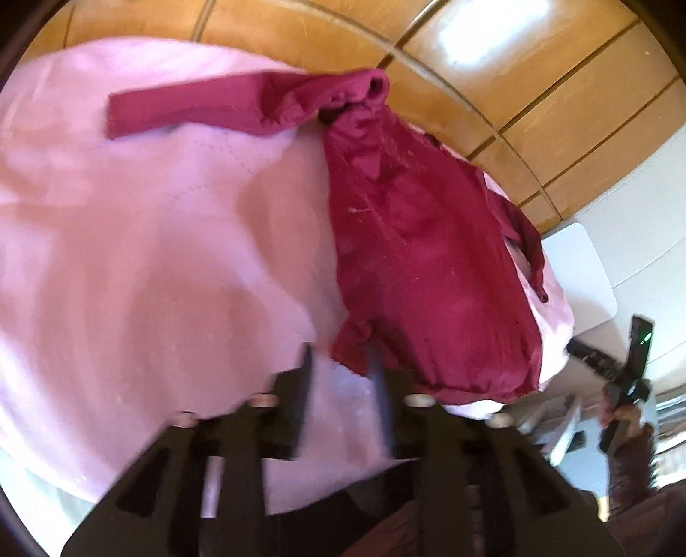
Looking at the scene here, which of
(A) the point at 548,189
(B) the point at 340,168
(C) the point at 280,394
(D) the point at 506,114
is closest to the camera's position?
(C) the point at 280,394

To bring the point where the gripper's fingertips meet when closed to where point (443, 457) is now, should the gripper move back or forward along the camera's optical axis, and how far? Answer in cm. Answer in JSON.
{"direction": "back", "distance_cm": 7.9}

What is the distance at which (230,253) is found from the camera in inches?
6.22

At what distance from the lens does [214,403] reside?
0.116m

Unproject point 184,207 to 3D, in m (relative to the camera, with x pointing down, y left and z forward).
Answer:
(-0.053, 0.109, 0.152)

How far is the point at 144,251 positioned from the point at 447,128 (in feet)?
2.352

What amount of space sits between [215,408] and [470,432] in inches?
4.64

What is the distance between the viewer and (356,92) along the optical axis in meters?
0.211

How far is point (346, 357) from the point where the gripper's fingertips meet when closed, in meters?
0.030

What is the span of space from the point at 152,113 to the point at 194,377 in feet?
0.751

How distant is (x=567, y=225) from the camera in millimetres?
891

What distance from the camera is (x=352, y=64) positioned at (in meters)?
0.415

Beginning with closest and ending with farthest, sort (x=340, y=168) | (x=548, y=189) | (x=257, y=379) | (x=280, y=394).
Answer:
(x=280, y=394) → (x=257, y=379) → (x=340, y=168) → (x=548, y=189)

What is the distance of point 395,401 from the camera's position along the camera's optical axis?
0.263 ft

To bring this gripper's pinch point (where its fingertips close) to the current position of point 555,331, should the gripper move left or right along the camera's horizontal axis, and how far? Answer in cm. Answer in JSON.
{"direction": "right", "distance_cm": 51.7}

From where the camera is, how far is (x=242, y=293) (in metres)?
0.151

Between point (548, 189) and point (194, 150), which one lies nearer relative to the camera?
point (194, 150)

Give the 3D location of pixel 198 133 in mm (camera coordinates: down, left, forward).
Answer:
(-136, 130, 183)

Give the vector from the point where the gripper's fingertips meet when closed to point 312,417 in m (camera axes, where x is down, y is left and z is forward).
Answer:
(0.043, 0.018, 0.010)

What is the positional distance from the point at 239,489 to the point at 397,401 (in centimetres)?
5.6

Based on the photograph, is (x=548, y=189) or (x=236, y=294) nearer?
(x=236, y=294)

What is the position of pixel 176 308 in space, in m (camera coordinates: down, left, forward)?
(0.013, 0.093, 0.126)

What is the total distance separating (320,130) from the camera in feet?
0.924

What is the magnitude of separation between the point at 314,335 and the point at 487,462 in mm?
128

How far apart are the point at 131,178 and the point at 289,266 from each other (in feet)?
0.461

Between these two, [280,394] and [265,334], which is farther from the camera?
[265,334]

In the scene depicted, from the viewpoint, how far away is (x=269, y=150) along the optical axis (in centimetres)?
21.9
